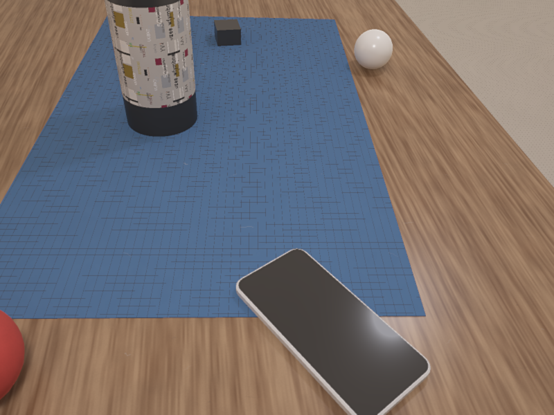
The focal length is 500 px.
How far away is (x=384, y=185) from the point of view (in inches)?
21.86

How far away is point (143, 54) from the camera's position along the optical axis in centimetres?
54.0

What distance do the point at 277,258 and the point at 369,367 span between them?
0.423ft

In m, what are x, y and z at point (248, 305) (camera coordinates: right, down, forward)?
(-0.024, 0.083, 0.424)

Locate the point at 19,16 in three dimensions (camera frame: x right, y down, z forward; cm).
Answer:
(-44.4, -32.9, 86.7)

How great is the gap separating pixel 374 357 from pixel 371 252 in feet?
0.392

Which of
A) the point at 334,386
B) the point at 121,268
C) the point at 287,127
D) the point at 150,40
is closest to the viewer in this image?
the point at 334,386

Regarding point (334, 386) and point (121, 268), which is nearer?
point (334, 386)

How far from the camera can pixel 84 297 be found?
0.428 metres

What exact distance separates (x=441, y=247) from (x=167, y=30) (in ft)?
1.175

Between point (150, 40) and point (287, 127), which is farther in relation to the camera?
point (287, 127)

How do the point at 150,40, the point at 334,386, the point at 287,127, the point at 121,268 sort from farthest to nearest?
the point at 287,127 > the point at 150,40 > the point at 121,268 > the point at 334,386

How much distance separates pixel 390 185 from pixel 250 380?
27.9 centimetres

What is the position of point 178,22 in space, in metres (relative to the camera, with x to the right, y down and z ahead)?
(-0.105, -0.197, 0.535)

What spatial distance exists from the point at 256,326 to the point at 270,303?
22 millimetres

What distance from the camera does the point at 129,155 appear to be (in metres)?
0.579

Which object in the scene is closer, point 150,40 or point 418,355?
point 418,355

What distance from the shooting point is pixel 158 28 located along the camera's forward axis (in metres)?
0.525

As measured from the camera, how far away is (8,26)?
0.835 m

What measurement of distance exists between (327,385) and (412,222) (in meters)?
0.212

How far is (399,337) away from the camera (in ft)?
1.310

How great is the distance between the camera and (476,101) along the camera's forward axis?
27.76 inches

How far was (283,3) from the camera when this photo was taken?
95.8 cm
